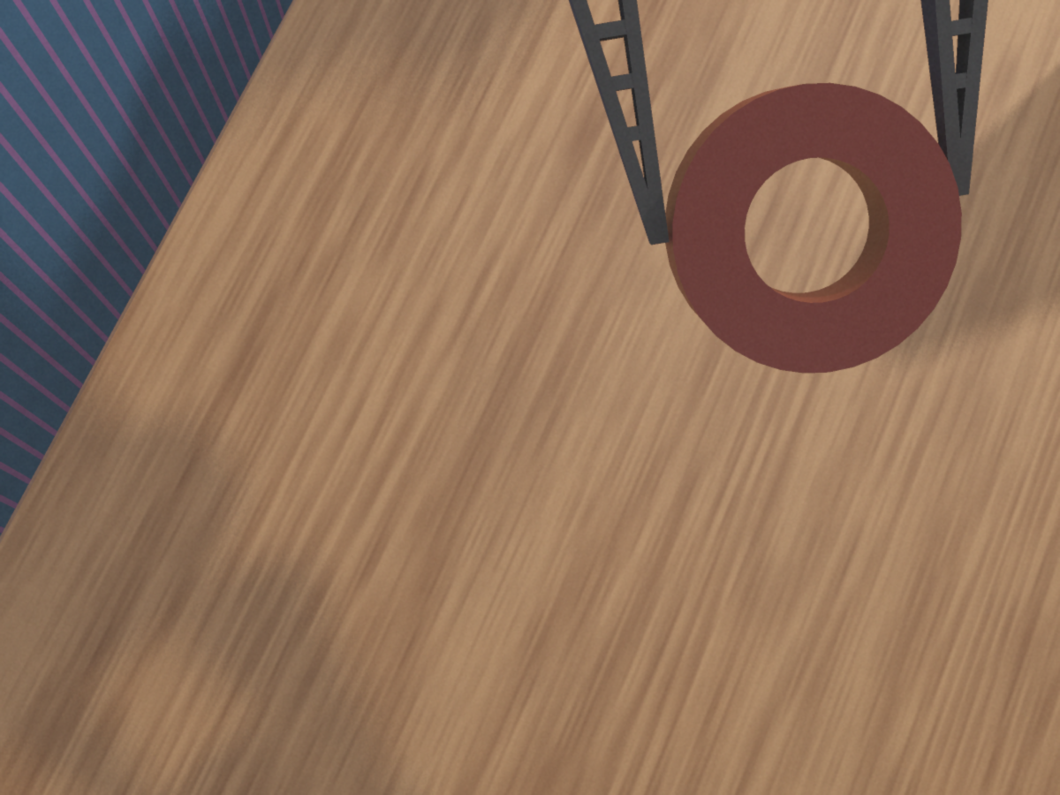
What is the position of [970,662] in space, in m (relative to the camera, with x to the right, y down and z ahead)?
(0.148, 0.089, 0.464)

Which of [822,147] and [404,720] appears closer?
[822,147]

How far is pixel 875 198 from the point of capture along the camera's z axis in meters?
0.31

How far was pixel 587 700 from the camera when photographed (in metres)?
0.46

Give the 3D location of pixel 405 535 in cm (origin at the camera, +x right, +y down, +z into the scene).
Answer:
(-4.3, 4.7, 47.4)

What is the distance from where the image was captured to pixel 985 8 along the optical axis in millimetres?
300

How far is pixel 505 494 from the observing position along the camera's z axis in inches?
18.82

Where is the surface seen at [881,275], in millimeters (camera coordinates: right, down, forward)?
(78, -27, 307)

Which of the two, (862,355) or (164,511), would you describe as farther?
(164,511)

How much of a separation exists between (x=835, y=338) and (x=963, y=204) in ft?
0.73

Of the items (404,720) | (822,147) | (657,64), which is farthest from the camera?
(657,64)

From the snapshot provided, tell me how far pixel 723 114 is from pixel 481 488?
7.88 inches

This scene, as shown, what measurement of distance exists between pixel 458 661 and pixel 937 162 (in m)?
0.24

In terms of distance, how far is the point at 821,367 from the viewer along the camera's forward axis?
311mm

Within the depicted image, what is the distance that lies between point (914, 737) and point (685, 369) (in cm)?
14.6

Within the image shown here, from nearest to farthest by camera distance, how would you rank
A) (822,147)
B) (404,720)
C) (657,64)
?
(822,147) → (404,720) → (657,64)

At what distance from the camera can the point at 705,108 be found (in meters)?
0.52

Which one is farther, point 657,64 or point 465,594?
point 657,64

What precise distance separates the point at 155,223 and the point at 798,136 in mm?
1113

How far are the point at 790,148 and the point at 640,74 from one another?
0.120 feet

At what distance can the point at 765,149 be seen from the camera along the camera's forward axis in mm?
302

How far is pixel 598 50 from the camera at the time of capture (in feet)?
0.99

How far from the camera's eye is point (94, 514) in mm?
475
